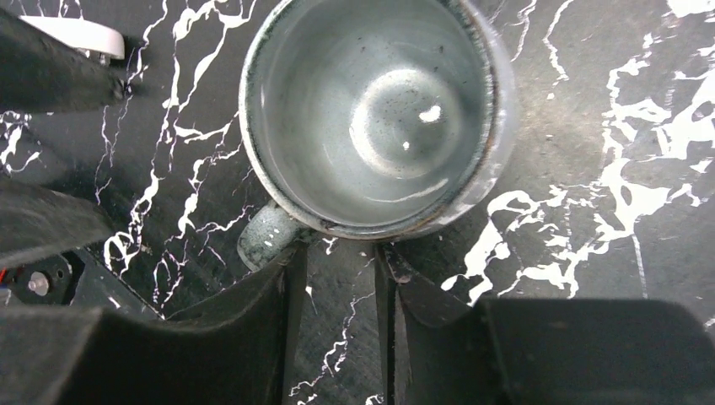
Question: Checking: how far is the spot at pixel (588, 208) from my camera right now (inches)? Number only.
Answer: 6.7

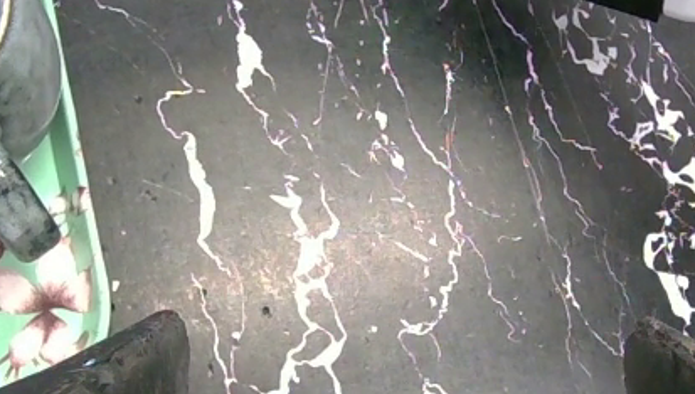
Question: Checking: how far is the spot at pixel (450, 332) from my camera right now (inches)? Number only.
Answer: 13.3

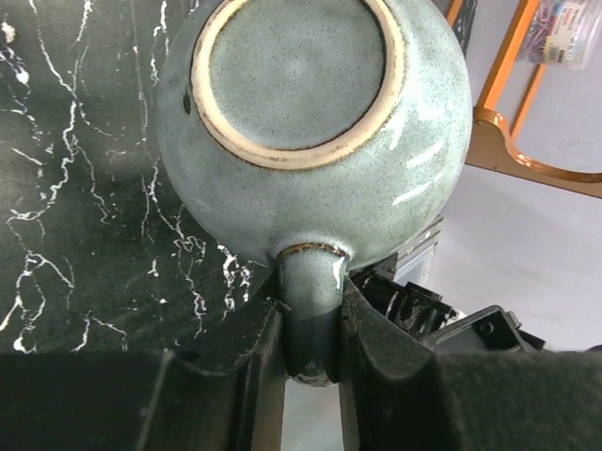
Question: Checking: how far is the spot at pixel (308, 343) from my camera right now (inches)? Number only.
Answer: 4.2

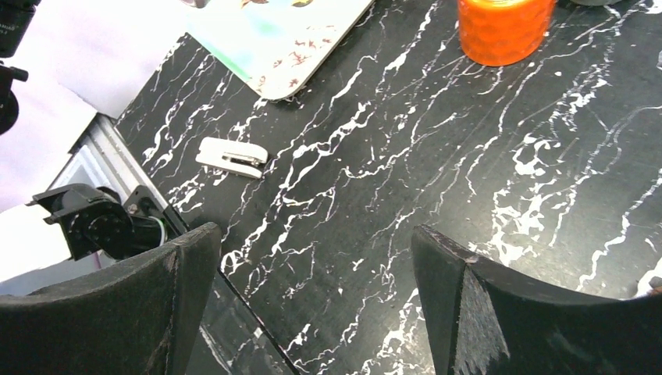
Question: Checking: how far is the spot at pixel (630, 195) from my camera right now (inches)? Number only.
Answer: 11.4

